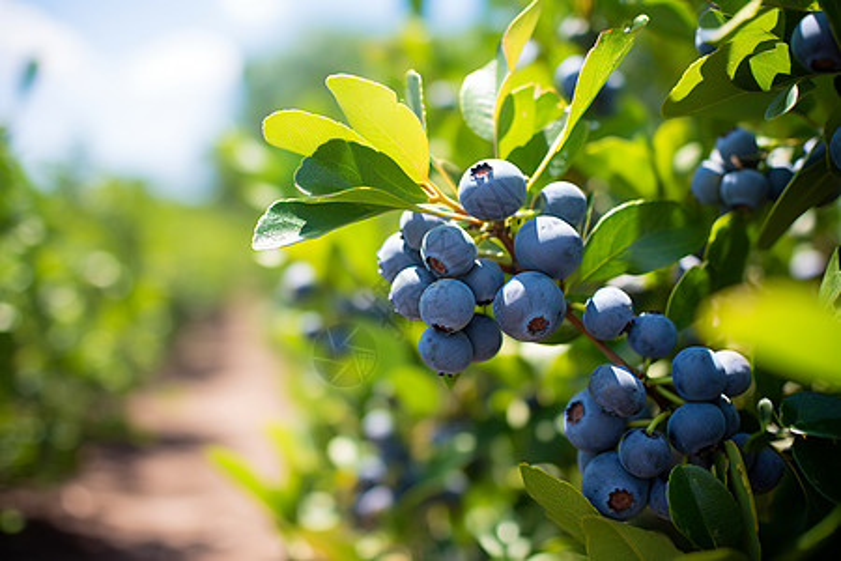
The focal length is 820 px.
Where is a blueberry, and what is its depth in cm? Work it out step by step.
Position in the image: (529, 307)
Endpoints: (494, 315), (563, 298)
Size in the image = sqrt((563 - 494)^2 + (315 - 298)^2) = 71 px
True size: about 1.5 cm
Depth = focal length * true size / size in the image = 820 * 1.5 / 71 = 17.3 cm
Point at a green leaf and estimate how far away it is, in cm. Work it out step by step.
Position in the image: (593, 83)
Endpoints: (529, 189), (641, 15)
Size in the image = sqrt((641 - 529)^2 + (189 - 15)^2) = 207 px
True size: about 4.5 cm
Depth = focal length * true size / size in the image = 820 * 4.5 / 207 = 17.8 cm
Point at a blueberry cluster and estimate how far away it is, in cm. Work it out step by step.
Position in the image: (651, 449)
Endpoints: (578, 457), (748, 388)
Size in the image = sqrt((748 - 578)^2 + (457 - 388)^2) = 183 px
True size: about 4.1 cm
Depth = focal length * true size / size in the image = 820 * 4.1 / 183 = 18.4 cm
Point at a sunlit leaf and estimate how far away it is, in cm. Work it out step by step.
Position in the image: (384, 122)
Endpoints: (337, 75), (428, 172)
Size in the image = sqrt((428 - 337)^2 + (172 - 75)^2) = 133 px
True size: about 3.0 cm
Depth = focal length * true size / size in the image = 820 * 3.0 / 133 = 18.5 cm
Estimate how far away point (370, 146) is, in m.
0.188
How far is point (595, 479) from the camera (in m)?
0.189
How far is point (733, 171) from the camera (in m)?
0.227
